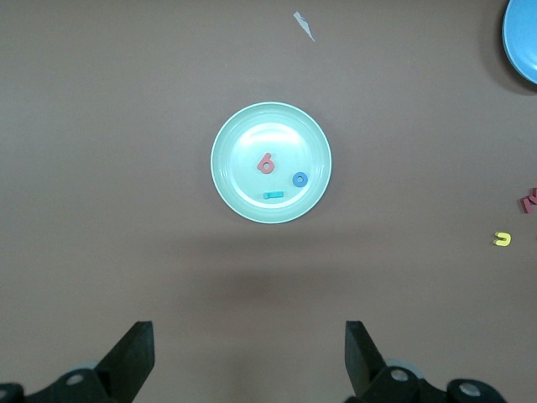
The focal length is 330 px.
[request] Check whether the width of the green plate at [243, 143] is under 460mm. Reply YES or NO.
[reply] YES
